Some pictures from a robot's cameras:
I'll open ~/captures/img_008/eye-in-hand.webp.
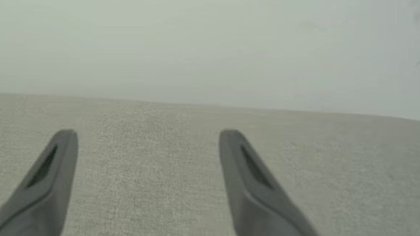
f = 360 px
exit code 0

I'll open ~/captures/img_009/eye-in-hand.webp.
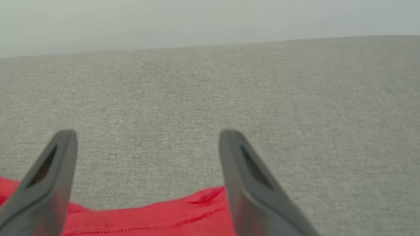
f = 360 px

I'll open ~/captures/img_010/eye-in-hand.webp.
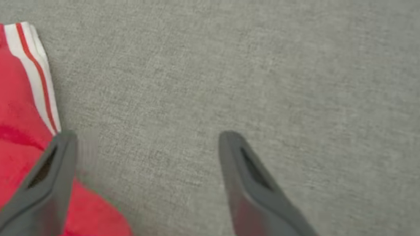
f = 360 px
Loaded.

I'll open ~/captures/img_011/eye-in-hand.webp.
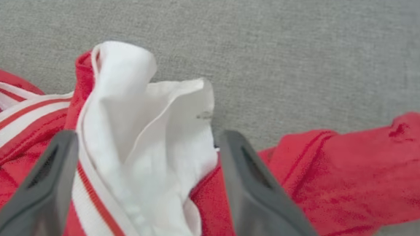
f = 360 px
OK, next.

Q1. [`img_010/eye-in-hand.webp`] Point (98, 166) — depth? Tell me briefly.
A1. Roughly 0.189 metres from the viewpoint.

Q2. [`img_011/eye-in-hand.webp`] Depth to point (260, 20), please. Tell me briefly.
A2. The depth is 0.257 metres.

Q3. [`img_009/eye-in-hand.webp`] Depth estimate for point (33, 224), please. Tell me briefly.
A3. Its depth is about 0.071 metres.

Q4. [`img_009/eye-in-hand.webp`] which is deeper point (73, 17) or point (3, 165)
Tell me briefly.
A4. I think point (73, 17).

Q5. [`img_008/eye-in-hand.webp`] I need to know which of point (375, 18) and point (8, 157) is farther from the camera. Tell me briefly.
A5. point (375, 18)

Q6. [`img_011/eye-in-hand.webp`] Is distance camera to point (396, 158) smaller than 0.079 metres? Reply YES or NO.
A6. NO

